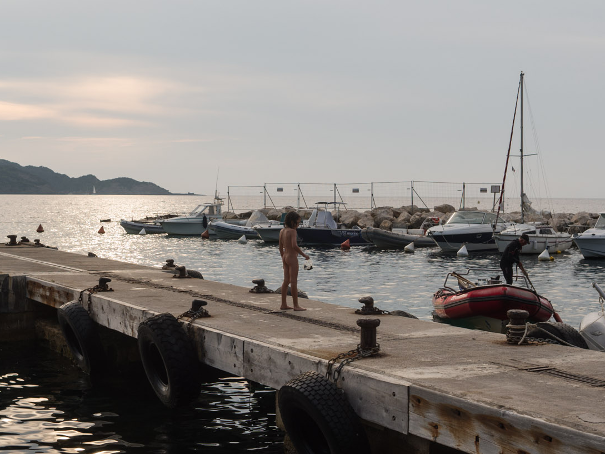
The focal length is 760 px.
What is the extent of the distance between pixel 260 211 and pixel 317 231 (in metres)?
11.1

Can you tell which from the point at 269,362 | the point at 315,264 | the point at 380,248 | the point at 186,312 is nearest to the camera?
the point at 269,362

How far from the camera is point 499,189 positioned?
5563 cm

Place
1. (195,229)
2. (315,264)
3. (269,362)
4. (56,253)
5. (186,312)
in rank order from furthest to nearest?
1. (195,229)
2. (315,264)
3. (56,253)
4. (186,312)
5. (269,362)

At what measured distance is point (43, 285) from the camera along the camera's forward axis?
49.4 ft

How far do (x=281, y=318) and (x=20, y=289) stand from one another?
7.33m

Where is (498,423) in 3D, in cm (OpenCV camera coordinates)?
(150, 150, 587)

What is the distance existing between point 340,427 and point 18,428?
16.7 feet

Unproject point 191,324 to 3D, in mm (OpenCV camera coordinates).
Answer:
(-1501, 1320, 10185)

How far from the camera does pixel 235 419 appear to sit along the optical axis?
10703 mm

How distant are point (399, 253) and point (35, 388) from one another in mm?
36323

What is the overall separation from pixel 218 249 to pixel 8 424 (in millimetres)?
39426

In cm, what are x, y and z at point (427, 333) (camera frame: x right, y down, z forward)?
(159, 135, 975)

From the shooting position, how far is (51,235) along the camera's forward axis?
69.2 metres

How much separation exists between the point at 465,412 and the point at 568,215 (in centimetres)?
7681

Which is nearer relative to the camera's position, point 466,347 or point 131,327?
point 466,347

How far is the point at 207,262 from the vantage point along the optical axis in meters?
39.7

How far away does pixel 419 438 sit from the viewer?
711 centimetres

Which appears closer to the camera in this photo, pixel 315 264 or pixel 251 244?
pixel 315 264

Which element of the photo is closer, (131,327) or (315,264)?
(131,327)

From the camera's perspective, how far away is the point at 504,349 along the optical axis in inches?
339

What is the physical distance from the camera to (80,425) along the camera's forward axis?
10111 millimetres

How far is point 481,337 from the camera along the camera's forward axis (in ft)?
31.0
